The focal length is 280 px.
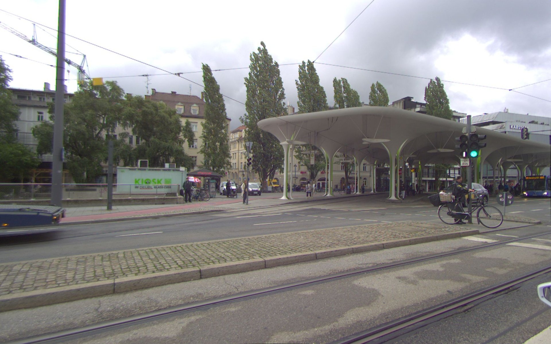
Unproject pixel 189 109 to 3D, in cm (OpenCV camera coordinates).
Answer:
(-1907, -1334, 6116)

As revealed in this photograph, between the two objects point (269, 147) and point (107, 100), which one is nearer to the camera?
point (107, 100)

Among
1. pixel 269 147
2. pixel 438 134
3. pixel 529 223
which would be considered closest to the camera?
pixel 529 223

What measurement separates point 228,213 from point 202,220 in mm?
2539

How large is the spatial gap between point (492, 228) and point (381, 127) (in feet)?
59.7

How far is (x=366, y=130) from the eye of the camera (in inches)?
1093

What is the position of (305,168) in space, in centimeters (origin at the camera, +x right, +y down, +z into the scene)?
(672, -139, 6718)

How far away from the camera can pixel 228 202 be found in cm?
1866

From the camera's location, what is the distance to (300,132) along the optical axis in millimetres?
26453

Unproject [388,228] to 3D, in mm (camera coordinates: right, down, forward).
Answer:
(3066, 1443, 7806)

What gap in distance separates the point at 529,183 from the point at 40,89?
81.5 metres

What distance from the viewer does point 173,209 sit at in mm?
13093

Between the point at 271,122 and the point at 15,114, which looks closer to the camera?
the point at 271,122

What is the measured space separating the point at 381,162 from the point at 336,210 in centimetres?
5578

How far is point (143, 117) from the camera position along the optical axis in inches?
1789

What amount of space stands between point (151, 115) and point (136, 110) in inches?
87.3

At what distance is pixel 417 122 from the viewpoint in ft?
76.8

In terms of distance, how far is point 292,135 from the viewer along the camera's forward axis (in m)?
24.4

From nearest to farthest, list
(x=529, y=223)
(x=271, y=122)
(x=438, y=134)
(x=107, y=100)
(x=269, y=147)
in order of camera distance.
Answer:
1. (x=529, y=223)
2. (x=271, y=122)
3. (x=438, y=134)
4. (x=107, y=100)
5. (x=269, y=147)

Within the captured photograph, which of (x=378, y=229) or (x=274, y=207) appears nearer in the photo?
(x=378, y=229)

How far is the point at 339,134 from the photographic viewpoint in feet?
106

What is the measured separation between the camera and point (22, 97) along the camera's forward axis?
170ft

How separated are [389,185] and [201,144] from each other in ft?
144
